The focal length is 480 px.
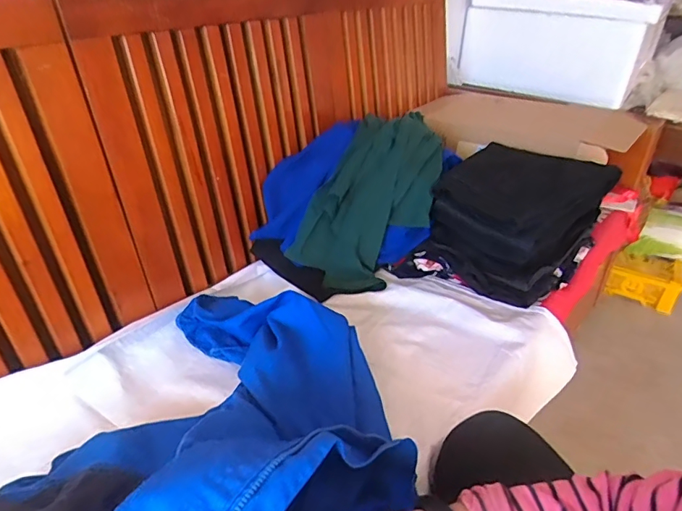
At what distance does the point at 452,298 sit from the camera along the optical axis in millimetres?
803

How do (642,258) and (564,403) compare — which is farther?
(642,258)

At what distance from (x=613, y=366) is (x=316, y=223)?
837 mm

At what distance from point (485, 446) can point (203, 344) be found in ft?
1.342

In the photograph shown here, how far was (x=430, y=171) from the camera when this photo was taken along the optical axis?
81.4 cm

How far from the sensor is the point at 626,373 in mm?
1144

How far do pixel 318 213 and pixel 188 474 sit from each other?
51.6 cm

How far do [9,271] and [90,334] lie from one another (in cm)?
14.0

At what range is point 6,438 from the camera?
58.5cm

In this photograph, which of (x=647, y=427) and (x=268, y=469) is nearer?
(x=268, y=469)

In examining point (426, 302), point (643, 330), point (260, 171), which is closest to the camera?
point (426, 302)

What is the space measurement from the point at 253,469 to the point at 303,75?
74.3cm

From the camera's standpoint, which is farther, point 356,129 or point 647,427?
point 647,427

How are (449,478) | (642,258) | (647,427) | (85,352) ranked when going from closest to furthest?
1. (449,478)
2. (85,352)
3. (647,427)
4. (642,258)

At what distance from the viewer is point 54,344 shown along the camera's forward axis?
651 millimetres

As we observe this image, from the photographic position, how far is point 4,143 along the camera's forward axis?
561mm

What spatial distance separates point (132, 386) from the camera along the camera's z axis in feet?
2.106

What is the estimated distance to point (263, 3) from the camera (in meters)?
0.799

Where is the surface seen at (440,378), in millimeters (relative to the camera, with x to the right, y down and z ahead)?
(134, 167, 644)

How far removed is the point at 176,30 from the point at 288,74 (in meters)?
0.231

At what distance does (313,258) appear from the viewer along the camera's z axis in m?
0.828

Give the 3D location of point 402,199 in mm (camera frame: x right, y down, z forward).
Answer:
(108, -98, 834)

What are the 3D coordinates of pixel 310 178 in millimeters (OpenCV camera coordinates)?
(-54, -136, 839)
